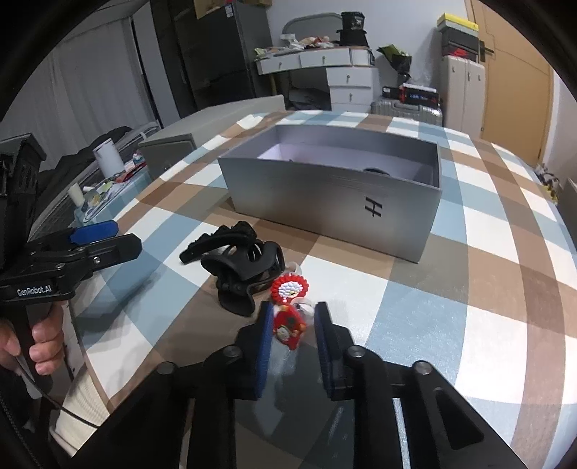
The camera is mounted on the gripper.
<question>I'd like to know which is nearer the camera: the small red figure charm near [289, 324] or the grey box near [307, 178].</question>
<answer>small red figure charm</answer>
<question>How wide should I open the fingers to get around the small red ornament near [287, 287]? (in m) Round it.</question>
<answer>0.02</answer>
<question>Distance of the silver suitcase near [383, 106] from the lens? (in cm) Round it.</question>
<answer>109</answer>
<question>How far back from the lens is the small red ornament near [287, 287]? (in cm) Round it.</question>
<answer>13</answer>
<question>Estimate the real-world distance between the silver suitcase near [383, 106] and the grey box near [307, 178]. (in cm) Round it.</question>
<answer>138</answer>
